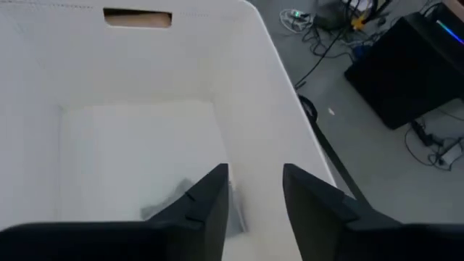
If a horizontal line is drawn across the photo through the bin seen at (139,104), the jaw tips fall below it.
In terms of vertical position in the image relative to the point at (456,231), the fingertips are further up.
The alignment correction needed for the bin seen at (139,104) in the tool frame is 191 millimeters left and 53 millimeters down.
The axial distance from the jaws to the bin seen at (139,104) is 339 millimeters.
